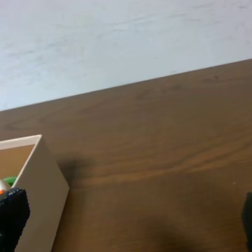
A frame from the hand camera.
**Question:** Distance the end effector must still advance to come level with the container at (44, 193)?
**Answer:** 14 centimeters

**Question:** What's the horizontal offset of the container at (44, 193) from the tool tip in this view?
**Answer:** 11 centimeters to the left

